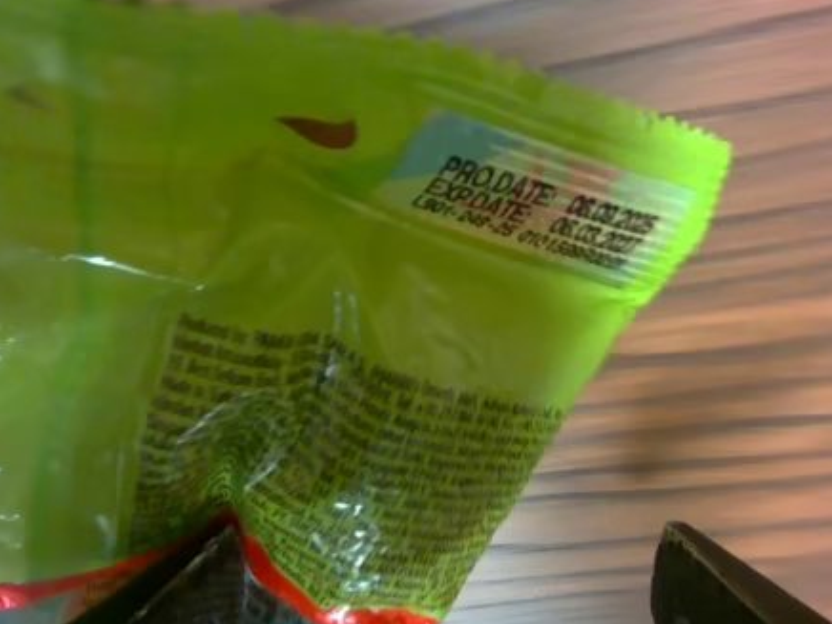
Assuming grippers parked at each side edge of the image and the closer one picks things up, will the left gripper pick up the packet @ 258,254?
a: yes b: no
a
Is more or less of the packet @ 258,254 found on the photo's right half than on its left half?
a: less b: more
a
